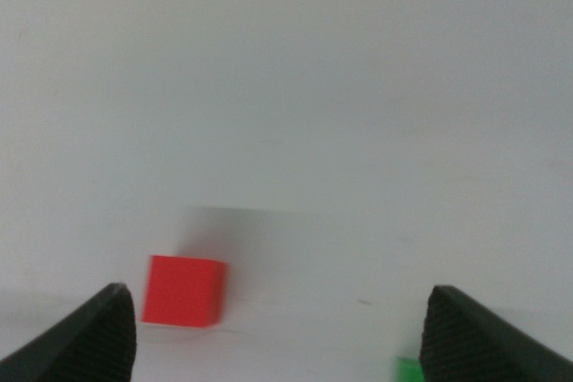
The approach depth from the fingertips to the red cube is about 20.8 centimetres.
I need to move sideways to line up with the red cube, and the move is 5.8 centimetres left.
